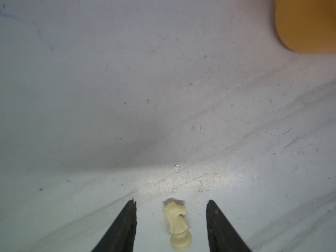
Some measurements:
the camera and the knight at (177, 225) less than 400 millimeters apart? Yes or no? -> yes
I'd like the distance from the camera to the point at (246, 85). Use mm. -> 165 millimeters
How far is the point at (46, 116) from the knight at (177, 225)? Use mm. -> 174 millimeters
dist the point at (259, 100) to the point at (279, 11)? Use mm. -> 86 millimeters
